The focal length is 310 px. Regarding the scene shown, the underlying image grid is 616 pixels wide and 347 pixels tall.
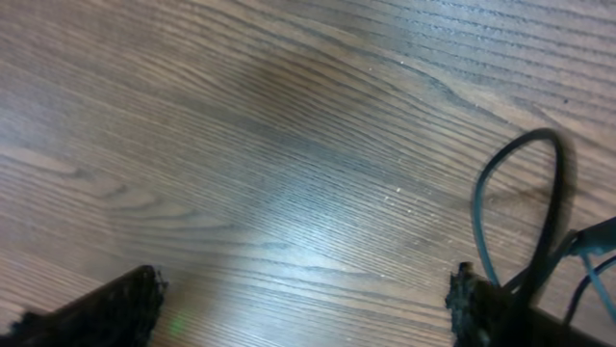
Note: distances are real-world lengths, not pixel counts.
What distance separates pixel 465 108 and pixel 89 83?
26.1cm

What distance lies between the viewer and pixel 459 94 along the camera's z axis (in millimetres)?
195

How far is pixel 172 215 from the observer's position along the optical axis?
10.33 inches

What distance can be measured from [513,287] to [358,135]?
0.178m

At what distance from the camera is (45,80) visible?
0.747 feet

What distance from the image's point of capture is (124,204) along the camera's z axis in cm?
26.4

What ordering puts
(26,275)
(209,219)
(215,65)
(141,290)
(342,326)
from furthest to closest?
(26,275), (342,326), (209,219), (215,65), (141,290)

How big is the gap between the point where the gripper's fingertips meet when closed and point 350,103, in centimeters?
14.0

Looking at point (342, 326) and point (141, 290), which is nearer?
point (141, 290)

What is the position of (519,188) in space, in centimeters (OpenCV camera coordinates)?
(14.5, 1.0, 21.4)

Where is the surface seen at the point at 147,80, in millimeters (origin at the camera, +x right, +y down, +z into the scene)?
(-113, -65, 217)

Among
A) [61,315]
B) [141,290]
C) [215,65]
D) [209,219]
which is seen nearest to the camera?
[61,315]

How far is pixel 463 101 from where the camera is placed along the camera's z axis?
0.644 ft

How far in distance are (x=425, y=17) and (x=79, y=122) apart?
0.256 metres

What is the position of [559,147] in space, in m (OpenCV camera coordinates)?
(0.162, -0.017, 0.200)

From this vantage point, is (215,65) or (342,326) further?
(342,326)

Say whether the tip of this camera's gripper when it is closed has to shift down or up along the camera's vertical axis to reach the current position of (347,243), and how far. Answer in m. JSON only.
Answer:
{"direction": "down", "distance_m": 0.022}

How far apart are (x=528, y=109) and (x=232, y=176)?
206mm

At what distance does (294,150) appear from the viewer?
0.225 metres

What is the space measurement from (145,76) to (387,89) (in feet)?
0.542

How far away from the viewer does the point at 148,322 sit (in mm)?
90

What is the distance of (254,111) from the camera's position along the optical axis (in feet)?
0.711

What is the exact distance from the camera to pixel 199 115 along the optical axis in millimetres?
223

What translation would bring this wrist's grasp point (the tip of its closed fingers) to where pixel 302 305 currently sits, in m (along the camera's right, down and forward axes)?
(-0.005, 0.086, 0.189)

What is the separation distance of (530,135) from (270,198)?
7.20 inches

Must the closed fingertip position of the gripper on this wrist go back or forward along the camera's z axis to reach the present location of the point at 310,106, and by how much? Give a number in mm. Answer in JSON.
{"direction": "forward", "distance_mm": 115}

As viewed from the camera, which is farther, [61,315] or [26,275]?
[26,275]
